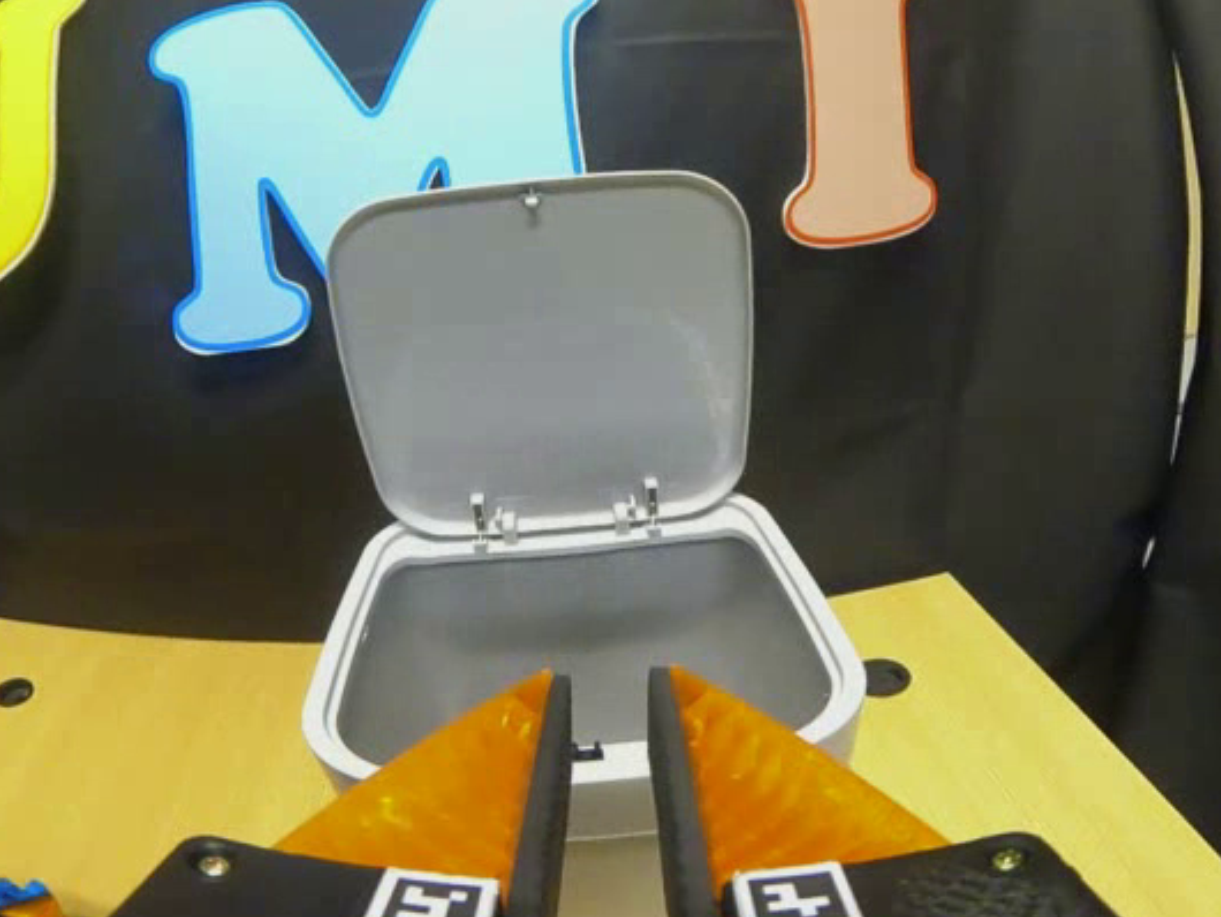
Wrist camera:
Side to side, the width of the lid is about 19.2 cm.
